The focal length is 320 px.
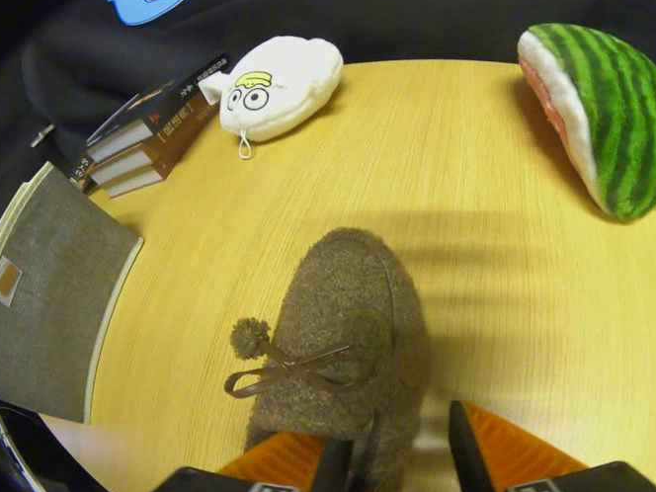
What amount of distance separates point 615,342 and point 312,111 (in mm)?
414

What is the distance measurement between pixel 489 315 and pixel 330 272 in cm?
11.2

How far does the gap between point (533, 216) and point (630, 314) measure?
119 millimetres

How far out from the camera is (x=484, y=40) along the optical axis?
0.47 metres

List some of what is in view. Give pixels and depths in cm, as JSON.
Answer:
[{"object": "watermelon plush", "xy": [614, 127], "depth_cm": 15.3}, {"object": "white plush", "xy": [278, 87], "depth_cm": 33.6}, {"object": "fuzzy brown shoe", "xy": [346, 325], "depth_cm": 14.1}]

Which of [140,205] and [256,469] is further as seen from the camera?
[140,205]

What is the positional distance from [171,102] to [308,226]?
33.4 centimetres

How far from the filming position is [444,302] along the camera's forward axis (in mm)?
203

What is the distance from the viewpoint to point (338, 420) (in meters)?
0.11

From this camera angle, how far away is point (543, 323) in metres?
0.17

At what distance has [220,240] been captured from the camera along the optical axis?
1.035 ft

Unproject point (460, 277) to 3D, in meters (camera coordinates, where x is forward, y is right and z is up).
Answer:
(0.211, 0.092, -0.024)

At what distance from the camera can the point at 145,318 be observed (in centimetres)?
29.7

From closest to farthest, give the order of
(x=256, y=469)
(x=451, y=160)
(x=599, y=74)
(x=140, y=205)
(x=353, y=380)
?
1. (x=256, y=469)
2. (x=353, y=380)
3. (x=599, y=74)
4. (x=451, y=160)
5. (x=140, y=205)

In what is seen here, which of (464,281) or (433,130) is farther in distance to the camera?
(433,130)

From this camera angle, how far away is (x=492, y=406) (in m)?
0.15

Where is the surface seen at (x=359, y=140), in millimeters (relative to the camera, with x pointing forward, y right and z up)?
(341, 29, 133)

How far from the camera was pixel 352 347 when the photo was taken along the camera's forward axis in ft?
0.44
